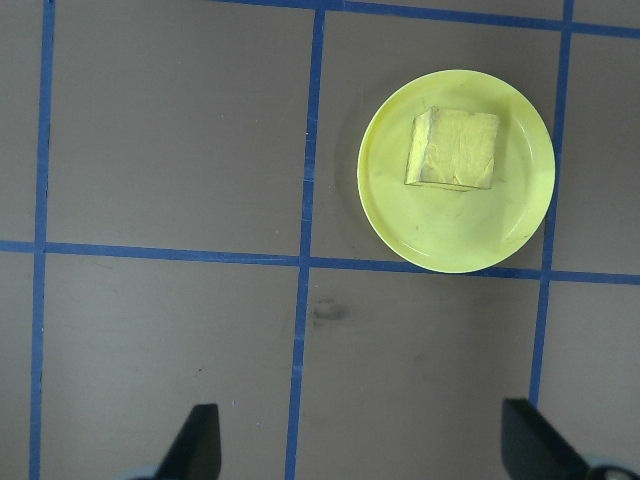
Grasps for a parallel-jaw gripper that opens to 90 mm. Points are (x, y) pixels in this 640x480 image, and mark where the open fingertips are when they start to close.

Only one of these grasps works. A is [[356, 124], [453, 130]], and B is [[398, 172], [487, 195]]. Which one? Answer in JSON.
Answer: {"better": "B", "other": "finger_hits_object"}

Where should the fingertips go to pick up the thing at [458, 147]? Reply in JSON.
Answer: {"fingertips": [[434, 195], [451, 106]]}

